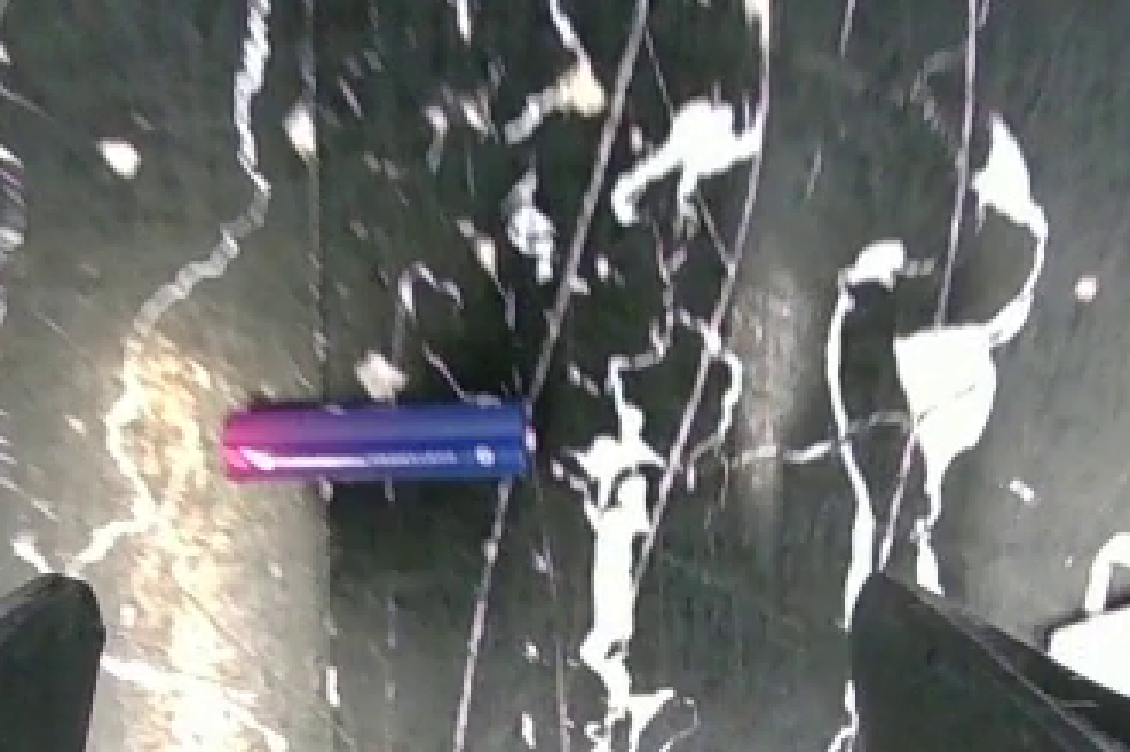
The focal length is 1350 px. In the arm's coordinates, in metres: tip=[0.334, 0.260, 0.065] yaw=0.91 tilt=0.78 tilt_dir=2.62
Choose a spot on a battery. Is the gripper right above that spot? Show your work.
Battery: at (376, 441)
Spot straight below the gripper: (527, 547)
Error right in the image ≈ -0.019 m
Error up in the image ≈ 0.017 m
Image right, in the arm's axes = (cos(yaw), sin(yaw)) = (cos(0.91), sin(0.91)) = (0.614, 0.790)
Image up, in the arm's axes = (-sin(yaw), cos(yaw)) = (-0.790, 0.614)
Move = error right × image right + error up × image up = -0.019 × (0.614, 0.790) + 0.017 × (-0.790, 0.614) = (-0.025, -0.005) m
Goal = tip + move = (0.334, 0.260) + (-0.025, -0.005) = (0.309, 0.255) m
Length of the move = √((-0.025)² + (-0.005)²) = 0.025 m
Lined up (within 0.02 m)? 0.025 ≥ 0.02, so no
